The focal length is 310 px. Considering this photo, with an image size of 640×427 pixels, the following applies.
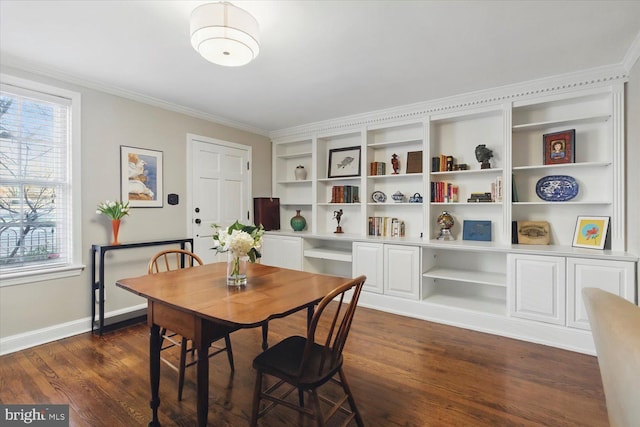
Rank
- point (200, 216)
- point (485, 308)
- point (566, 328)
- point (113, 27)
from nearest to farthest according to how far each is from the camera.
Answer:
point (113, 27) < point (566, 328) < point (485, 308) < point (200, 216)

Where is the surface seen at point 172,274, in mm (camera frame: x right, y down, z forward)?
(-985, 408, 2066)

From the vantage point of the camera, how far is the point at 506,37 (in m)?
2.22

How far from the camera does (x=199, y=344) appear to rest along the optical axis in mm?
1386

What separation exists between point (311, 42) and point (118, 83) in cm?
206

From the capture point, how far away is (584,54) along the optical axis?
2477 millimetres

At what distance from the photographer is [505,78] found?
293 centimetres

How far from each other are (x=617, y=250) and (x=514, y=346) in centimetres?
122

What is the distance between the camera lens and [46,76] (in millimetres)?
2748

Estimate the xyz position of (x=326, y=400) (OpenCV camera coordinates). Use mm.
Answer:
(34, 988, 1635)

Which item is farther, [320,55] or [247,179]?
[247,179]

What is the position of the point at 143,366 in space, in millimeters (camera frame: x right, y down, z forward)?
(-1322, 1146, 2316)

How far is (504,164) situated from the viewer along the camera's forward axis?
3197mm

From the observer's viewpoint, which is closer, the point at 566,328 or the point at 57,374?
the point at 57,374

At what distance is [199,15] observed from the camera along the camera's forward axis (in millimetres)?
1729

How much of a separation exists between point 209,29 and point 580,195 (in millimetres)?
3545

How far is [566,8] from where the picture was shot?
1.90 m

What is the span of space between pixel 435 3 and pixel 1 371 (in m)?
3.85

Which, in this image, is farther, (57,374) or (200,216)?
(200,216)

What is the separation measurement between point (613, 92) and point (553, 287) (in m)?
1.79

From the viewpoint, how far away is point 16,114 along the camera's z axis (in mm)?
2654

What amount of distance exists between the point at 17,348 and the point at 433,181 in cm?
434

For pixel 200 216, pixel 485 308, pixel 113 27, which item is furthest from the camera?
pixel 200 216
